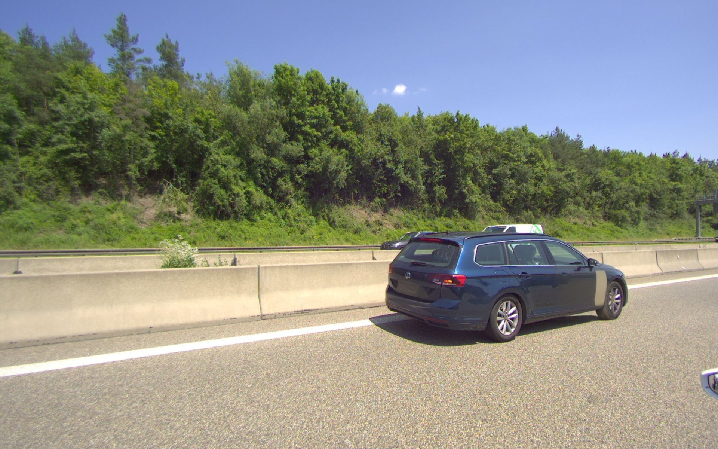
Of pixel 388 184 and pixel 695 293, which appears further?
pixel 388 184

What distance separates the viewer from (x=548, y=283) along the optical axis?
17.9 ft

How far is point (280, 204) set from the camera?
37.2 m

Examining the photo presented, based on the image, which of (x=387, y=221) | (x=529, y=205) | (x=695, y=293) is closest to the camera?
(x=695, y=293)

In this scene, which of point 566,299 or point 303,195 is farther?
point 303,195

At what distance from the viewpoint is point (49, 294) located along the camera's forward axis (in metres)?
4.72

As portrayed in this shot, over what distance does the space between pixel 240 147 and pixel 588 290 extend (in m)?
33.6

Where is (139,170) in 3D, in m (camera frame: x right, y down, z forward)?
(-20.49, -4.99, 33.91)

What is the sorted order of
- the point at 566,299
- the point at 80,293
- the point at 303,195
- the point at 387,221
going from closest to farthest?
the point at 80,293
the point at 566,299
the point at 303,195
the point at 387,221

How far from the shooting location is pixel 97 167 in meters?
29.7

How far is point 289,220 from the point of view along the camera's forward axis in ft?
113

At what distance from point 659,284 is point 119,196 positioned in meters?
34.6

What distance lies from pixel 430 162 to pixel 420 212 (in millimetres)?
6239

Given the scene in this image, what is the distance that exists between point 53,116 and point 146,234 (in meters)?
12.8

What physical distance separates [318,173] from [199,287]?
3231 cm

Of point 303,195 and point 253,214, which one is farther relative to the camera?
point 303,195

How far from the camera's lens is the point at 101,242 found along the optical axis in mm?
24057

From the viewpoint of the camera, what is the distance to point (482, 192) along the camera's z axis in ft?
174

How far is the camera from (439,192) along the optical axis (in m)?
45.1

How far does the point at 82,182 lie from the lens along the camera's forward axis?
2999cm

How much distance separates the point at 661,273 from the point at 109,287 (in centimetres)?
1552

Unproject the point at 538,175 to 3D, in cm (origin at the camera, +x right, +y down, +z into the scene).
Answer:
(2746, -773, 5729)

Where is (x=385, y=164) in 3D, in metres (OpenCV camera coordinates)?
(2.69, -6.92, 42.23)
